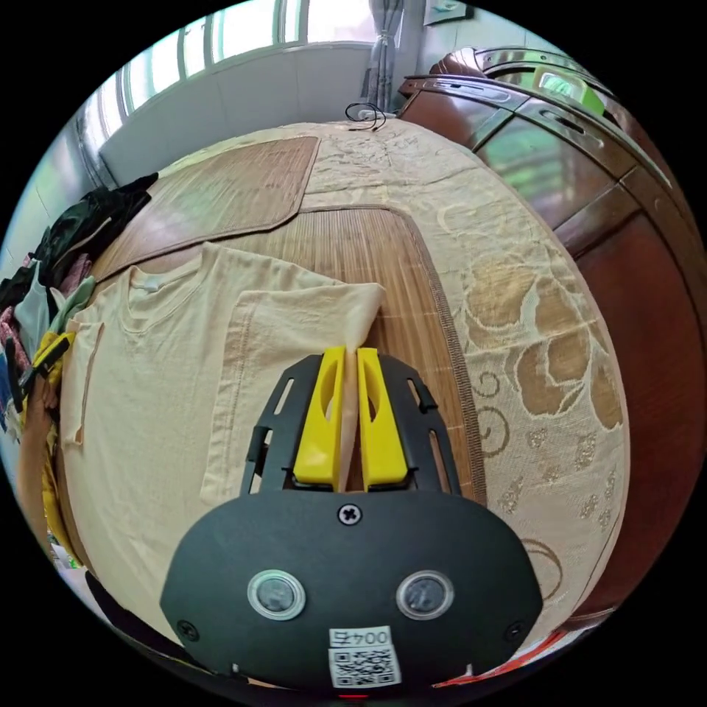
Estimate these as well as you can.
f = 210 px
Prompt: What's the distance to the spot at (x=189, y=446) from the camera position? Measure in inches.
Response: 6.1 inches

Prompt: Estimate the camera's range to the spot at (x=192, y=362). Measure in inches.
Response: 7.2 inches

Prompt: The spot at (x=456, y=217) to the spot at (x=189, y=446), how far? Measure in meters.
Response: 0.465 meters

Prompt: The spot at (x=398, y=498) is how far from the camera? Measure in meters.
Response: 0.048 meters

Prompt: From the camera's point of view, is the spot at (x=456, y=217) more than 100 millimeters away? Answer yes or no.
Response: Yes

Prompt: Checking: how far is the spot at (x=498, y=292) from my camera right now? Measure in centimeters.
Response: 21.0 centimeters

